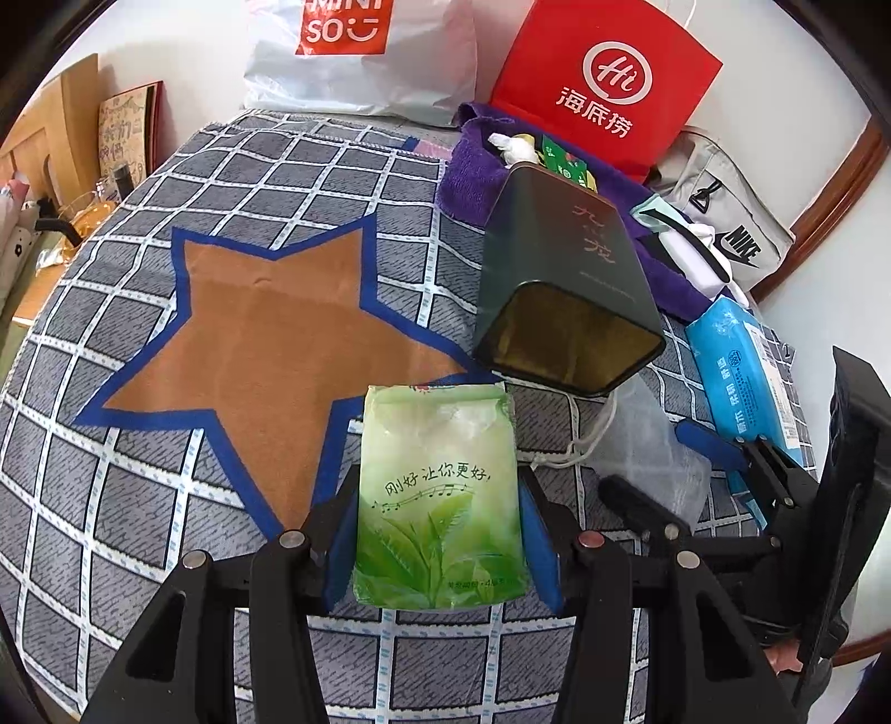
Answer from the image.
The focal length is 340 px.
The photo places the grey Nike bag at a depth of 0.313 metres.
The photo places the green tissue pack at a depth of 0.096 metres.
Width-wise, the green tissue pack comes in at 0.050 metres.
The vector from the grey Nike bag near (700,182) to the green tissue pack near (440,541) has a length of 0.547 metres.
